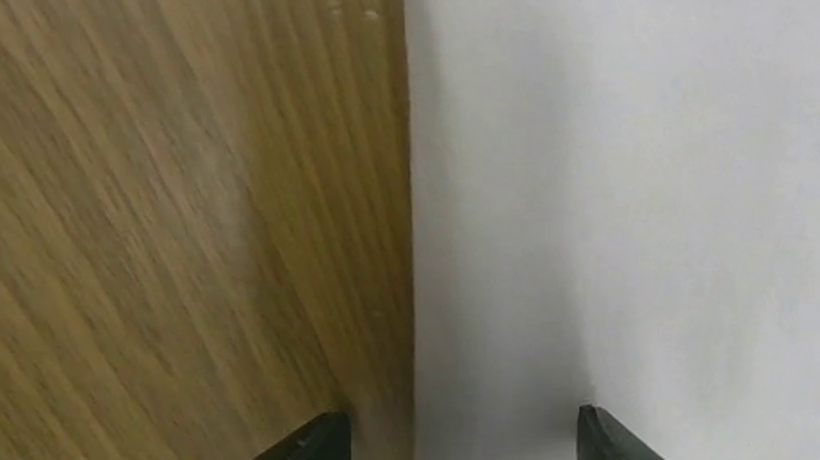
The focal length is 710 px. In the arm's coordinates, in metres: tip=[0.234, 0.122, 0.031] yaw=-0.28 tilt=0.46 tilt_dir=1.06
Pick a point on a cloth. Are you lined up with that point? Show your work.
Cloth: pixel (680, 100)
Going straight down, the gripper lands at: (459, 409)
Gap right in the image ~ 0.042 m
Gap up in the image ~ 0.064 m
Image right, in the arm's axes = (cos(yaw), sin(yaw)) = (cos(-0.28), sin(-0.28)) = (0.961, -0.276)
Image up, in the arm's axes = (-sin(yaw), cos(yaw)) = (0.276, 0.961)
Move = gap right * image right + gap up * image up = 0.042 * (0.961, -0.276) + 0.064 * (0.276, 0.961) = (0.058, 0.050) m
New position = tip + move = (0.234, 0.122) + (0.058, 0.050) = (0.292, 0.172) m
Length of the move = sqrt(0.058**2 + 0.050**2) = 0.077 m
Lined up (within 0.02 m)? 0.077 >= 0.02, so no
